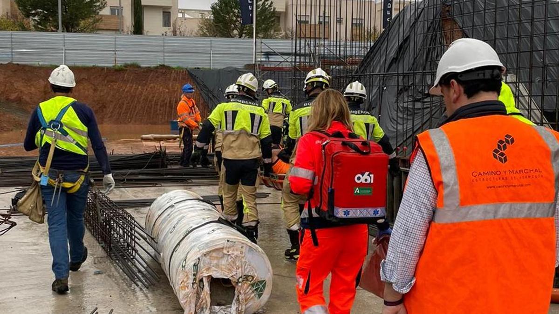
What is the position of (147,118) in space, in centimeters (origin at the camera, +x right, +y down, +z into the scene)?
(-767, -225, 3475)

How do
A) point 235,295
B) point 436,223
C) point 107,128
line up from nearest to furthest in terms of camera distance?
1. point 436,223
2. point 235,295
3. point 107,128

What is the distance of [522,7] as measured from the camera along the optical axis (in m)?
10.6

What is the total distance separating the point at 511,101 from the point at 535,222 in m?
3.19

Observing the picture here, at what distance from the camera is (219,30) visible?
52156 millimetres

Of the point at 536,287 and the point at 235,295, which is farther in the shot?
the point at 235,295

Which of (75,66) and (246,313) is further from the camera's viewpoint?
(75,66)

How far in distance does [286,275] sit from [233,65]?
30.0 metres

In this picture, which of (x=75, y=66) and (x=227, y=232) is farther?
(x=75, y=66)

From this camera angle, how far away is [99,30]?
61625 millimetres

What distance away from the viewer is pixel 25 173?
41.2 ft

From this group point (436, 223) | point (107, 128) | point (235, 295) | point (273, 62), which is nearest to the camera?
point (436, 223)

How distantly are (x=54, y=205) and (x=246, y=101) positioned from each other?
2.53 m

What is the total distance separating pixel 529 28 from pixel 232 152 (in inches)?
267

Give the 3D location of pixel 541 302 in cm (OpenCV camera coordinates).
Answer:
(103, 57, 234)

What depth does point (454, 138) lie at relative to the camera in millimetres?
2244

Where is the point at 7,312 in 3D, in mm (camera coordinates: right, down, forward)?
(-2357, 1351, 5176)

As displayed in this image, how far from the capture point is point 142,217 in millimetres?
9305

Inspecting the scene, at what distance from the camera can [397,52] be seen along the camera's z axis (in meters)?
13.4

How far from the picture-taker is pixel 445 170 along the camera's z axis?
2209 mm

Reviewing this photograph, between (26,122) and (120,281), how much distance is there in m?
27.2

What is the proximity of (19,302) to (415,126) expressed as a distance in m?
8.81

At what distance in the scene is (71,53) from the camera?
34.0m
